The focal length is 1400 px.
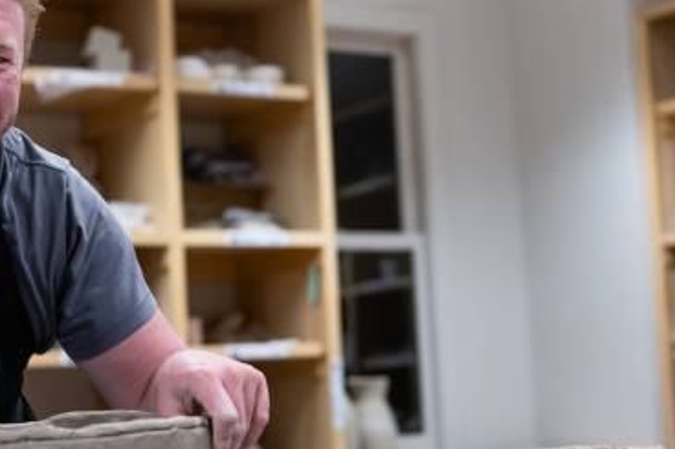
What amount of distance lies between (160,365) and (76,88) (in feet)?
7.74

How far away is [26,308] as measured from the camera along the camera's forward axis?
1756 mm

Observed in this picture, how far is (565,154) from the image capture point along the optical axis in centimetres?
517

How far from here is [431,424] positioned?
16.7 ft

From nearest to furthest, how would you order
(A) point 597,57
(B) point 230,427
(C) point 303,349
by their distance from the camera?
1. (B) point 230,427
2. (C) point 303,349
3. (A) point 597,57

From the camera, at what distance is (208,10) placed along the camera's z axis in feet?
15.1

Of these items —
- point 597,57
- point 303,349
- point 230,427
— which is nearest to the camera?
point 230,427

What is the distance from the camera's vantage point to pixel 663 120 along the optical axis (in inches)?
189

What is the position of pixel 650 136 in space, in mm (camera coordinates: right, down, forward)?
(1049, -295, 4761)

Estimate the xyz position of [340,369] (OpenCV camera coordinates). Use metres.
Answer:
(0.01, 0.45, 4.30)

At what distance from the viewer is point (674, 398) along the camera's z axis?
15.3ft

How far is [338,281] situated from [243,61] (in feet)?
2.62

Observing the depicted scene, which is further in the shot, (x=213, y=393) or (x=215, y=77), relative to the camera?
(x=215, y=77)

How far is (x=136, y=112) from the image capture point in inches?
167

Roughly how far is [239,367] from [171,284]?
2528 millimetres

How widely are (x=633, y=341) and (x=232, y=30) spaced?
68.7 inches

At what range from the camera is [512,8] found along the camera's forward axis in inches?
214

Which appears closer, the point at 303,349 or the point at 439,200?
the point at 303,349

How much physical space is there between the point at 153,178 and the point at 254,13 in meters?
0.85

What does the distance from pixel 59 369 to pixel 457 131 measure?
1.81m

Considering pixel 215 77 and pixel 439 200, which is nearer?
pixel 215 77

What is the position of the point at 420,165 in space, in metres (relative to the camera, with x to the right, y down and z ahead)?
(0.31, -0.22, 5.21)

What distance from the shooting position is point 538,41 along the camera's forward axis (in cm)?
531
